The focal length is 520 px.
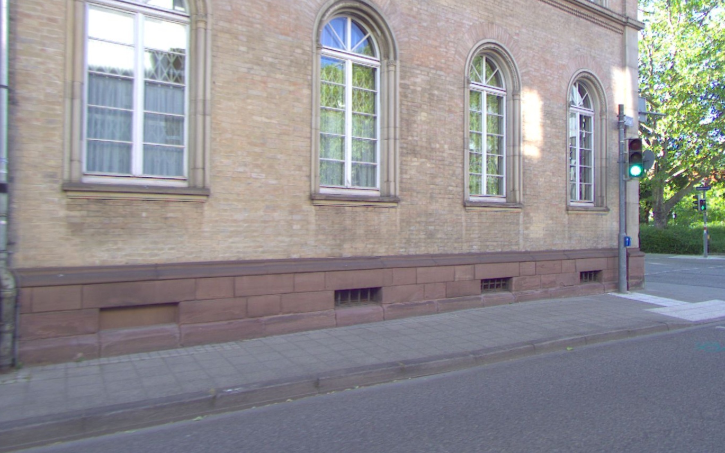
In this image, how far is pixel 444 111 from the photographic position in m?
8.67

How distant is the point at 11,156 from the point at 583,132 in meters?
10.9

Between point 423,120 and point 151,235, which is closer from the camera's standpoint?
point 151,235

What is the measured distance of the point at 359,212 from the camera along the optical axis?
304 inches

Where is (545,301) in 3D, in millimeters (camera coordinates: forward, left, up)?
(9235, -3220, -1278)

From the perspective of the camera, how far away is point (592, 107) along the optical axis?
11523 millimetres

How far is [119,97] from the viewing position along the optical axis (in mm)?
6136

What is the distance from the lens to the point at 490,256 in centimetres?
924

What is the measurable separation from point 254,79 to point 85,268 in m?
2.95

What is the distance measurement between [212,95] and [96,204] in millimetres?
1808

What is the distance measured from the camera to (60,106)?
543 centimetres

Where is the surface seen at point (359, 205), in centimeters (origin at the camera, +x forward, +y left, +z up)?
(773, 3, 30)

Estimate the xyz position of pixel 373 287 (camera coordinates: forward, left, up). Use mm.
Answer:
(7882, -171, -871)

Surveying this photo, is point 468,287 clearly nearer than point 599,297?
Yes

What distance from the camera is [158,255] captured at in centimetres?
606

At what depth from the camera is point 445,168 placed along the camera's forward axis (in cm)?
870

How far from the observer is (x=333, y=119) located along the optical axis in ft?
25.6

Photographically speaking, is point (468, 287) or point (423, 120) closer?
point (423, 120)

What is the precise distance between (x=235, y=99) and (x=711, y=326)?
7.70m

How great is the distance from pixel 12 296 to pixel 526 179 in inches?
325

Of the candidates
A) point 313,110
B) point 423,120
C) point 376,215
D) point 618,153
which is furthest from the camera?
point 618,153

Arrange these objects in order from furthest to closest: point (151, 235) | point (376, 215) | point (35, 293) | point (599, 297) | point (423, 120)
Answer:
point (599, 297) → point (423, 120) → point (376, 215) → point (151, 235) → point (35, 293)

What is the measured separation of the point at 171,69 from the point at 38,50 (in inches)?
61.1
